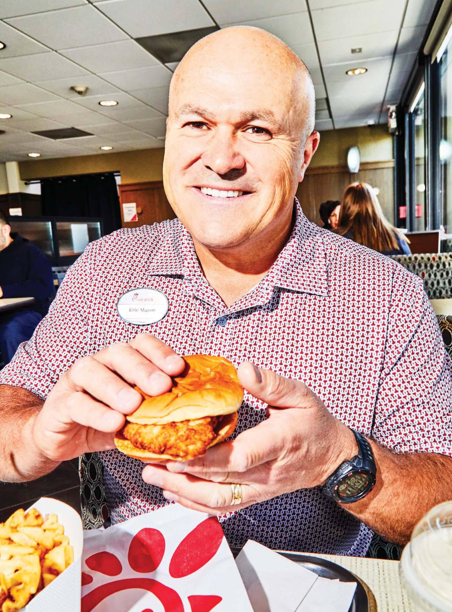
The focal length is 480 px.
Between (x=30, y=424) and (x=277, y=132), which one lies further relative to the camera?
(x=277, y=132)

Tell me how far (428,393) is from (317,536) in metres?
0.40

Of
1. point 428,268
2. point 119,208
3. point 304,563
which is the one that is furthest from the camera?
point 119,208

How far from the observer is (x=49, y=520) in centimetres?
68

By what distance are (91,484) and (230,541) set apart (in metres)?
0.41

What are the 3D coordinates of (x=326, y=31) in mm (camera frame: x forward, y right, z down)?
(4805, 1020, -2786)

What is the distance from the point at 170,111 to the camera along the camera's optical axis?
1214mm

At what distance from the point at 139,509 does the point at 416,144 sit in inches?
302

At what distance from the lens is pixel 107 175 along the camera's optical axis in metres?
10.9

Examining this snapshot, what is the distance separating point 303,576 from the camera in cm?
73

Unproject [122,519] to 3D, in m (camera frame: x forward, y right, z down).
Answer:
(1.15, -0.25, 0.51)

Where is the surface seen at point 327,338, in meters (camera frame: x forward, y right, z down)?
(1.10, 0.23, 0.07)

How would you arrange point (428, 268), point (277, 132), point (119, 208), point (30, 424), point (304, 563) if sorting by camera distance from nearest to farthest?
point (304, 563)
point (30, 424)
point (277, 132)
point (428, 268)
point (119, 208)

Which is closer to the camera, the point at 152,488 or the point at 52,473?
the point at 152,488

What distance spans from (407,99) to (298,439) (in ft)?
25.9

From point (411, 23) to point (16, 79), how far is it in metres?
4.47

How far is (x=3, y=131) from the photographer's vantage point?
7980mm

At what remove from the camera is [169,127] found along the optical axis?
1.21 metres

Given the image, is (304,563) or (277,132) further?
(277,132)

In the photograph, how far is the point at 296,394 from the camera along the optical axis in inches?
28.5

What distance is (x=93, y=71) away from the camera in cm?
554

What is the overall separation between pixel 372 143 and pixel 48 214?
7.79 meters

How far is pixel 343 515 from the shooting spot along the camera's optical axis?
1103 millimetres
